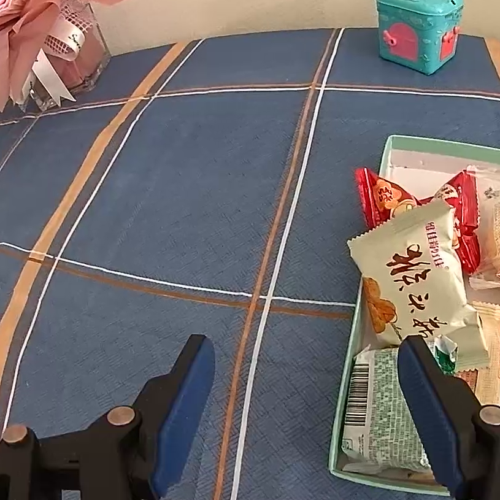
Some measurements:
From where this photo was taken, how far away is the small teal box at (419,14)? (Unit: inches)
12.0 inches
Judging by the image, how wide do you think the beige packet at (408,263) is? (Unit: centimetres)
5.3 centimetres
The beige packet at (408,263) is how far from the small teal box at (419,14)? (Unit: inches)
10.7 inches
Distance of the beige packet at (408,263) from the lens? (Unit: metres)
0.184 metres
